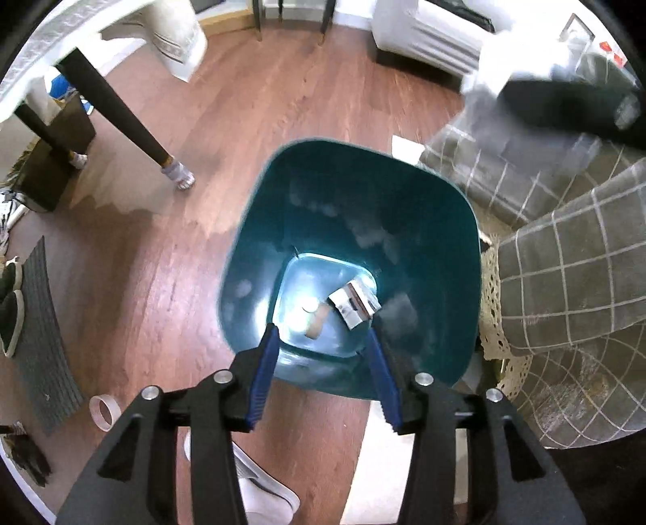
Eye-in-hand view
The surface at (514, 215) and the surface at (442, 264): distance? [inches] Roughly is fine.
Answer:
4 in
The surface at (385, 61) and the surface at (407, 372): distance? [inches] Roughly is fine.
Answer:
48 in
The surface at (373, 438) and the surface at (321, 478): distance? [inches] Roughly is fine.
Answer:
6 in
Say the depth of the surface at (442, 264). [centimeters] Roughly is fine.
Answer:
28 cm
